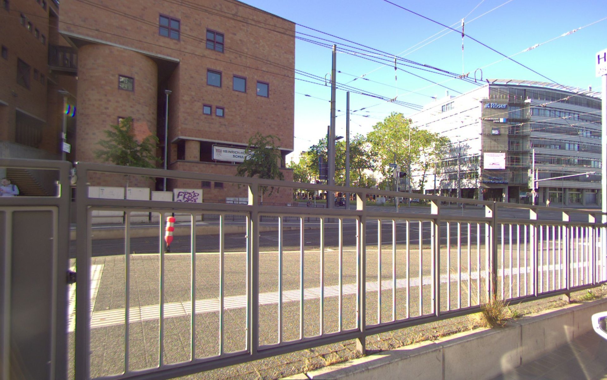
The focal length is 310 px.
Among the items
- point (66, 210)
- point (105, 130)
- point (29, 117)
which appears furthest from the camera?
point (29, 117)

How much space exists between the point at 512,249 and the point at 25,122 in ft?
133

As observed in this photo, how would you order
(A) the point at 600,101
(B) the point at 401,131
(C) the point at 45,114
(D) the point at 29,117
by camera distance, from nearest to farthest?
(A) the point at 600,101
(D) the point at 29,117
(C) the point at 45,114
(B) the point at 401,131

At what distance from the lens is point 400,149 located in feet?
211

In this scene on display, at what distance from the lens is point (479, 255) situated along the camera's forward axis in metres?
6.22

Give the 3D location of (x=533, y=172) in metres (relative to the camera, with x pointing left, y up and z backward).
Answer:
(-46.17, 3.78, -63.04)

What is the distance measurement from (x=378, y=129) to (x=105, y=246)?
69772 millimetres

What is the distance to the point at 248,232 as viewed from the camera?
11.3 meters

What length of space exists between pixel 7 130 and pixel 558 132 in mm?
90971

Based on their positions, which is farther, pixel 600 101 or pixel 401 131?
pixel 401 131

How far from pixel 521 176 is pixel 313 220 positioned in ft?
225

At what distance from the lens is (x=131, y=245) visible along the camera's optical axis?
26.8 ft

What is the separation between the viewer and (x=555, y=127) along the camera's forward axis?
68.2 metres

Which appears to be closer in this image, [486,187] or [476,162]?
[476,162]

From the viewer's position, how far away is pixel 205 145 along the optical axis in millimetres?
33542

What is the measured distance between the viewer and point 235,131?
30873mm

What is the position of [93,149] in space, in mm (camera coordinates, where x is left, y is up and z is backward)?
(13939, 2679, -20417)

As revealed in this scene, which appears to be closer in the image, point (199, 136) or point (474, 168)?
point (199, 136)

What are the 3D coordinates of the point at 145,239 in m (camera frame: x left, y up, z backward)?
(4.69, -1.34, -9.13)

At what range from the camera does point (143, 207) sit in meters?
12.5

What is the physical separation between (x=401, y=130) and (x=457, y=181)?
15710 millimetres

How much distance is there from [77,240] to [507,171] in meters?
76.5

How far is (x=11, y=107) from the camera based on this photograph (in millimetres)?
26394
